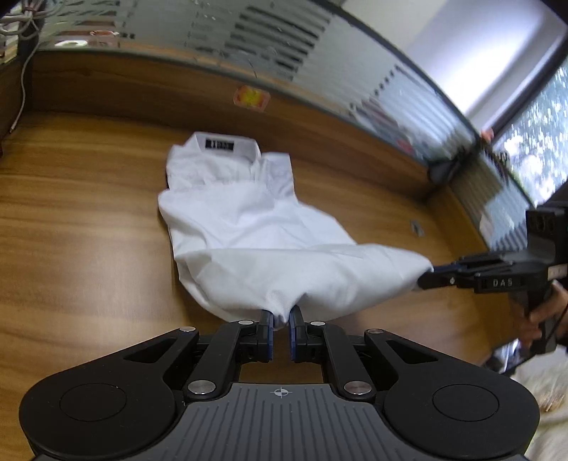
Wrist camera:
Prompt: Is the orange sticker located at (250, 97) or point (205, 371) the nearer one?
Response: point (205, 371)

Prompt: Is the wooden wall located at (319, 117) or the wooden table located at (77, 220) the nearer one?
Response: wooden table

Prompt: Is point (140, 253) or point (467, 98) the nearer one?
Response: point (140, 253)

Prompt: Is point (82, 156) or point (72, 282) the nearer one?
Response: point (72, 282)

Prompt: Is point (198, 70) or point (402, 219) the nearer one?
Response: point (198, 70)

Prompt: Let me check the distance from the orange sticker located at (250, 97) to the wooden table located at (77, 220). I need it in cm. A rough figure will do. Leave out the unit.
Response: 34

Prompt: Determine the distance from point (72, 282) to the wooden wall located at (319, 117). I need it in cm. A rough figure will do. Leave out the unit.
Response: 49

